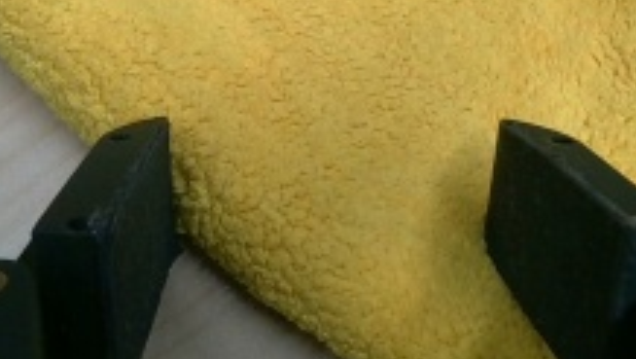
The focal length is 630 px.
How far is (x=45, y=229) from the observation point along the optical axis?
0.204ft

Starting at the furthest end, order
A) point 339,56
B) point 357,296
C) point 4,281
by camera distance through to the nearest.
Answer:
point 339,56 > point 357,296 > point 4,281

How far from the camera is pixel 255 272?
0.293 ft

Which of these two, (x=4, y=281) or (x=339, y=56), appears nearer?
(x=4, y=281)

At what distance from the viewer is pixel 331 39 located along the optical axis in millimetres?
119

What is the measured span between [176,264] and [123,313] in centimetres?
2.7

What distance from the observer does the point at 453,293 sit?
0.09m

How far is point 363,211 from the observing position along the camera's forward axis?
92 millimetres

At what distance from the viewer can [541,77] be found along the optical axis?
11.0 centimetres

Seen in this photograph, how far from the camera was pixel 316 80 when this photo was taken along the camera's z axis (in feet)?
0.34

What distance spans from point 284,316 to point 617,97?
6.6 cm

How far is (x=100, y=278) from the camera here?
2.49 inches

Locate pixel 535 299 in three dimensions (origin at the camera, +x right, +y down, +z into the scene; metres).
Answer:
(0.027, 0.015, 0.082)

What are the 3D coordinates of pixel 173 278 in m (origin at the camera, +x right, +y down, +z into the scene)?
(-0.022, 0.015, 0.096)

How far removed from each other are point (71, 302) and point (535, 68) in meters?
0.09

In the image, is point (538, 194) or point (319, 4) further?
point (319, 4)

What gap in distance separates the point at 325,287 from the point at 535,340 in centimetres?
2.8

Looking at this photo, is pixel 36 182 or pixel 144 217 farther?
pixel 36 182

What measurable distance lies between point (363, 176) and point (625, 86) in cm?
5.1

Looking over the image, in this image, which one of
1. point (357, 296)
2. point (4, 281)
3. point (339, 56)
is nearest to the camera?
point (4, 281)

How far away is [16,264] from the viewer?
63 mm

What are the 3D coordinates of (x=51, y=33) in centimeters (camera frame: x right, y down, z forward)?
(-4.8, -2.6, 10.8)
